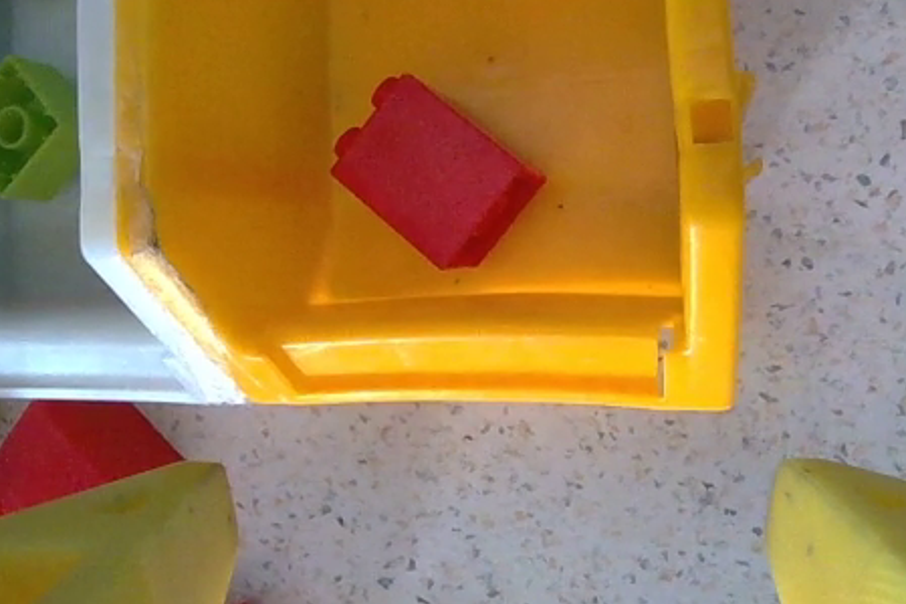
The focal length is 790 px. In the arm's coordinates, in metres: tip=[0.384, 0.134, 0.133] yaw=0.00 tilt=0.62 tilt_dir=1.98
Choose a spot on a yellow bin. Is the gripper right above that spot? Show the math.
Yellow bin: pixel (707, 120)
Where the gripper would land: (604, 401)
Gap right in the image: about 0.024 m
Gap up in the image: about 0.052 m
Image right, in the arm's axes = (cos(yaw), sin(yaw)) = (cos(0.00), sin(0.00)) = (1.000, 0.000)
Image up, in the arm's axes = (-sin(yaw), cos(yaw)) = (0.000, 1.000)
Move = gap right * image right + gap up * image up = 0.024 * (1.000, 0.000) + 0.052 * (0.000, 1.000) = (0.024, 0.052) m
Target = tip + move = (0.384, 0.134) + (0.024, 0.052) = (0.408, 0.186) m
Distance to move = sqrt(0.024^2 + 0.052^2) = 0.057 m
Lined up (within 0.02 m)? 0.057 >= 0.02, so no
